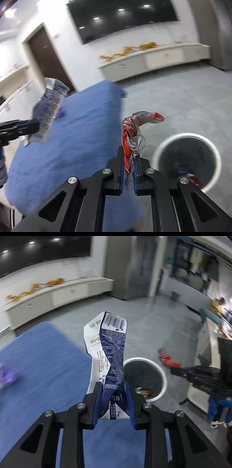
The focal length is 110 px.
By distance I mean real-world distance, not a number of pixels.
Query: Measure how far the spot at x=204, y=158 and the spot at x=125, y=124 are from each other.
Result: roughly 41 centimetres
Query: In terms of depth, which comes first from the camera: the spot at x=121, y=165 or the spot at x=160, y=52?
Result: the spot at x=121, y=165
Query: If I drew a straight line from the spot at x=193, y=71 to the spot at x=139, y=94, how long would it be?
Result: roughly 92 centimetres
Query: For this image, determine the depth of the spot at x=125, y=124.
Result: roughly 12 centimetres
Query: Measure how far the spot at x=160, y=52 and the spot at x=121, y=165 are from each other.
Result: roughly 156 centimetres
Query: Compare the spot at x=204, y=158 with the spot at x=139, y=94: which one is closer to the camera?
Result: the spot at x=204, y=158
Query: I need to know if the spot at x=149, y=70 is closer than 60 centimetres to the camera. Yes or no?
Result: no
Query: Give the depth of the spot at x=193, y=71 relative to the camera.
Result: roughly 121 centimetres
